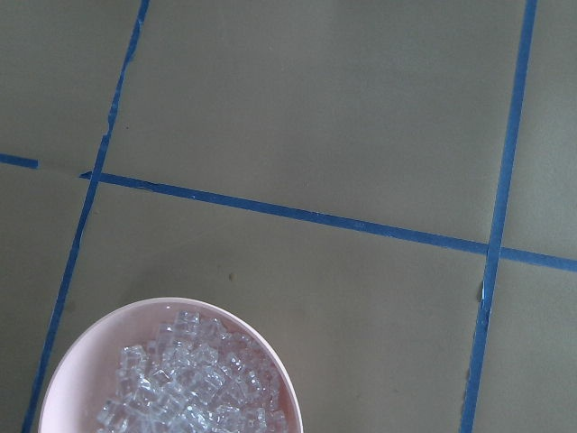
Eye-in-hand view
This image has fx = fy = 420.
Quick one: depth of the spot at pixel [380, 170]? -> 15.9 in
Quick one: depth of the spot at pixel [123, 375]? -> 14.5 in
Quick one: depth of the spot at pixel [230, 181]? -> 16.7 in
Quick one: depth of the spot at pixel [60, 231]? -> 17.5 in
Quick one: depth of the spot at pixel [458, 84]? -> 16.0 in
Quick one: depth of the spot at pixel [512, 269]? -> 14.8 in
